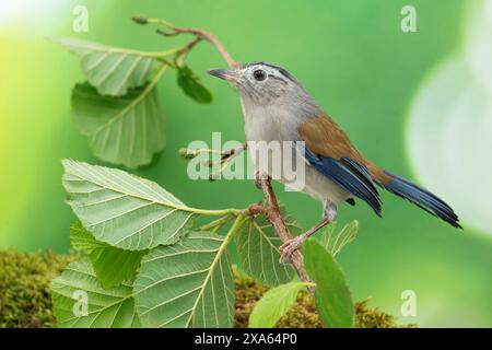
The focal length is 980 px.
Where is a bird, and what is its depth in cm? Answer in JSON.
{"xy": [317, 147], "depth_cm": 48.7}
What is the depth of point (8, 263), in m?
0.648
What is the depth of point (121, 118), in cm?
68.5
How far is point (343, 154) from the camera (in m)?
0.493
